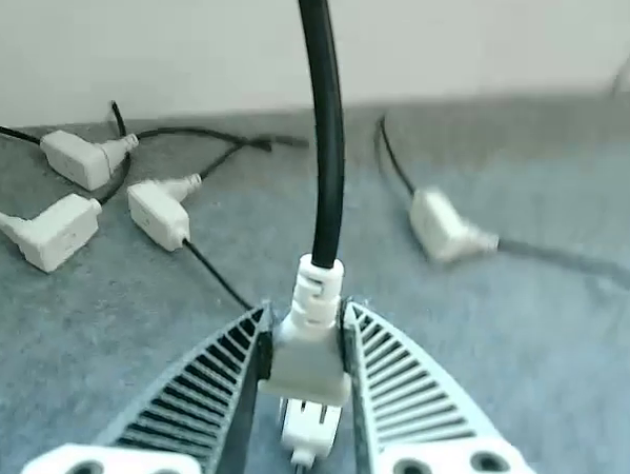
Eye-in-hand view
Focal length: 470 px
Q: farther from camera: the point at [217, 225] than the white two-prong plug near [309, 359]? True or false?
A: true
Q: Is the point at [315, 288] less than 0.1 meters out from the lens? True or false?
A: false
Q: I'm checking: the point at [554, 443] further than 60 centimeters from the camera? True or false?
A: false
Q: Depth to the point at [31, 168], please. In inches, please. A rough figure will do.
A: approx. 15 inches
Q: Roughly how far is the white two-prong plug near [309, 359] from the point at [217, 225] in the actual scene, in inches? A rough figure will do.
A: approx. 10 inches
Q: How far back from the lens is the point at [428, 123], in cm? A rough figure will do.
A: approx. 50 centimeters
